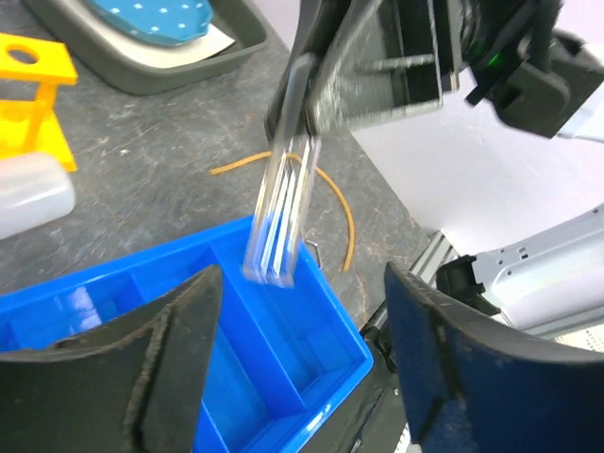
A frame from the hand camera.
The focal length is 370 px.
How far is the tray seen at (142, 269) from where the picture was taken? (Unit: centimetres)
29.5 cm
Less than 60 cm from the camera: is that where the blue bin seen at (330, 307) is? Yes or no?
Yes
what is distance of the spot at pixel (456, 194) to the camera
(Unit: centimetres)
78.8 cm
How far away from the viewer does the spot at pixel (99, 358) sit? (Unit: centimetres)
6.2 cm
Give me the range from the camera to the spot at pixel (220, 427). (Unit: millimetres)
339 mm
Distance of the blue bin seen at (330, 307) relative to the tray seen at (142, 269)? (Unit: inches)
7.7 in
